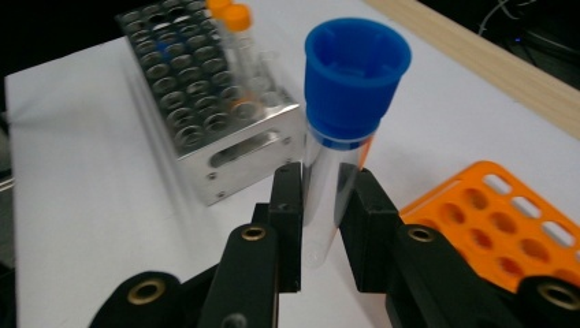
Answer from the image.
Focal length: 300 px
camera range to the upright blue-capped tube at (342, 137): 55 millimeters
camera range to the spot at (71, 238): 267 millimeters
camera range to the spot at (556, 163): 274 millimeters
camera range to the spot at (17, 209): 288 millimeters
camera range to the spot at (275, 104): 241 millimeters
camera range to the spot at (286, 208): 76 millimeters
